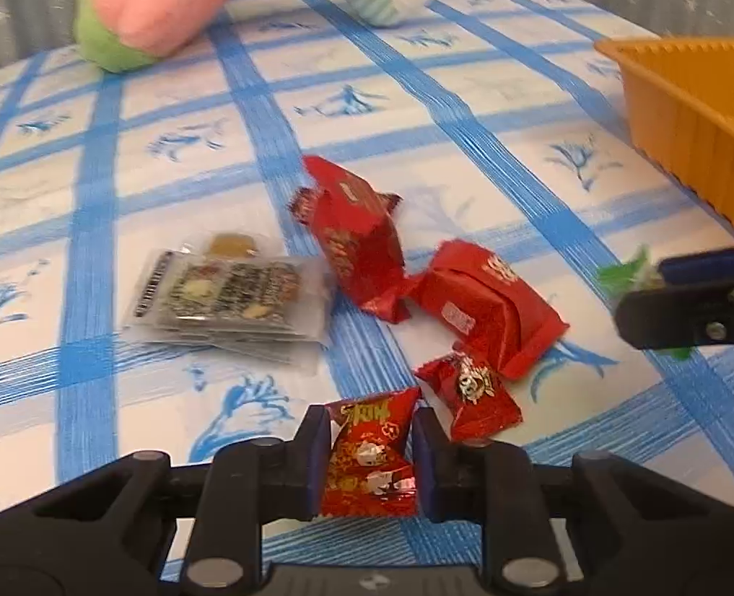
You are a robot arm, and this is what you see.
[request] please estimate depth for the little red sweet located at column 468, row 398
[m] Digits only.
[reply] 0.178
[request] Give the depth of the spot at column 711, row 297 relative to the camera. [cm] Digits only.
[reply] 12.3
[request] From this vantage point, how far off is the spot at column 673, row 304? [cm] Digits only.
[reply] 13.5
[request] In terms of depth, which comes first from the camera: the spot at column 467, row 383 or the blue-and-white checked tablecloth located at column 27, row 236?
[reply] spot at column 467, row 383
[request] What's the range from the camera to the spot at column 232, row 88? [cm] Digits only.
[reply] 39.1
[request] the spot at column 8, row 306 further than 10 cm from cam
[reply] yes
